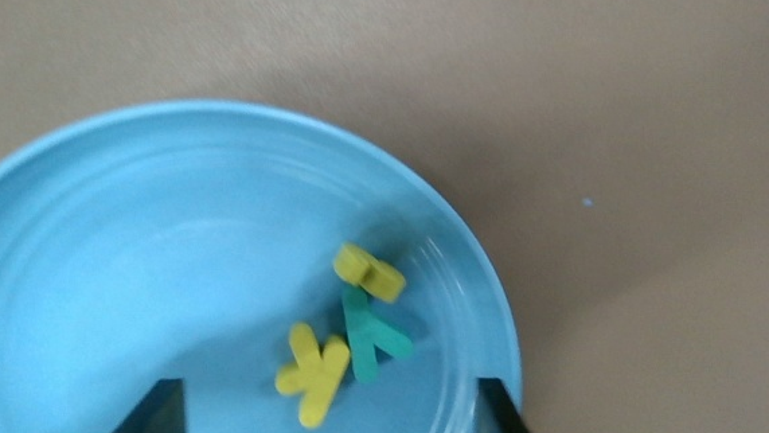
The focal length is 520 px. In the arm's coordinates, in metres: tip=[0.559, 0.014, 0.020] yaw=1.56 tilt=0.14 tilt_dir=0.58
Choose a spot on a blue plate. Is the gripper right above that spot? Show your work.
Blue plate: pixel (93, 272)
Where the gripper would land: (331, 367)
Gap right in the image: about -0.077 m
Gap up in the image: about 0.035 m
Image right, in the arm's axes = (cos(yaw), sin(yaw)) = (cos(1.56), sin(1.56)) = (0.011, 1.000)
Image up, in the arm's axes = (-sin(yaw), cos(yaw)) = (-1.000, 0.011)
Move = gap right * image right + gap up * image up = -0.077 * (0.011, 1.000) + 0.035 * (-1.000, 0.011) = (-0.036, -0.077) m
New position = tip + move = (0.559, 0.014) + (-0.036, -0.077) = (0.523, -0.063) m
Length of the move = sqrt((-0.036)^2 + (-0.077)^2) = 0.085 m
Lined up (within 0.02 m)? 0.085 >= 0.02, so no
